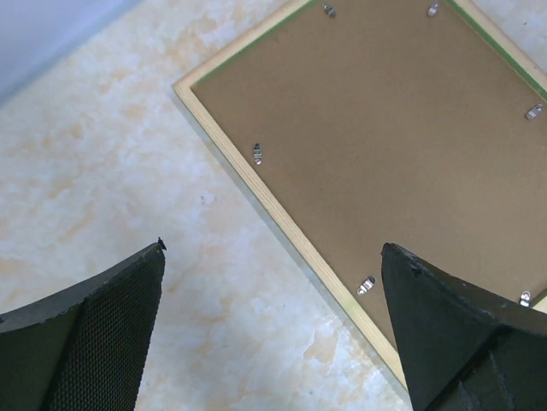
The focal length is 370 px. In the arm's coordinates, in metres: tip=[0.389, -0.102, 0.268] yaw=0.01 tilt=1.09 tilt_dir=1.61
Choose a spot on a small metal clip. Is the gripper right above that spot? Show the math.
Small metal clip: at (367, 286)
Going straight down, the gripper lands at: (289, 274)
Gap right in the image ≈ 0.080 m
Gap up in the image ≈ -0.013 m
Image right, in the arm's axes = (cos(yaw), sin(yaw)) = (cos(0.01), sin(0.01)) = (1.000, 0.010)
Image up, in the arm's axes = (-sin(yaw), cos(yaw)) = (-0.010, 1.000)
Move = gap right × image right + gap up × image up = 0.080 × (1.000, 0.010) + (-0.013) × (-0.010, 1.000) = (0.080, -0.012) m
Target = tip + move = (0.389, -0.102) + (0.080, -0.012) = (0.469, -0.114) m
Length of the move = √(0.080² + (-0.012)²) = 0.081 m
Lined up (within 0.02 m)? 0.081 ≥ 0.02, so no
